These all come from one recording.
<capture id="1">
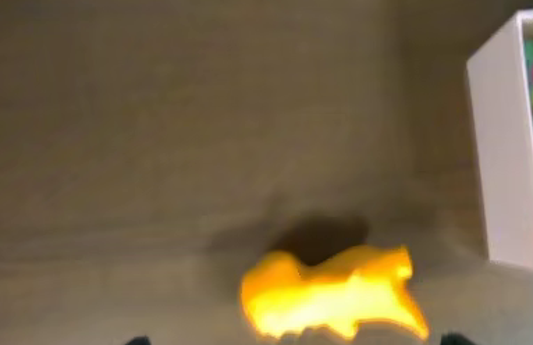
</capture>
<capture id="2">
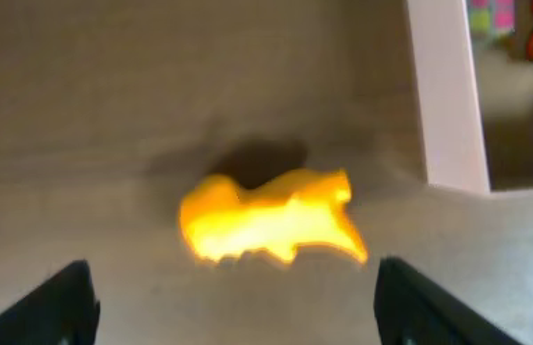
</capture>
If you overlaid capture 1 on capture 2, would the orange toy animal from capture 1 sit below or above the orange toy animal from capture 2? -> below
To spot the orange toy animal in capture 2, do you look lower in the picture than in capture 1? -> no
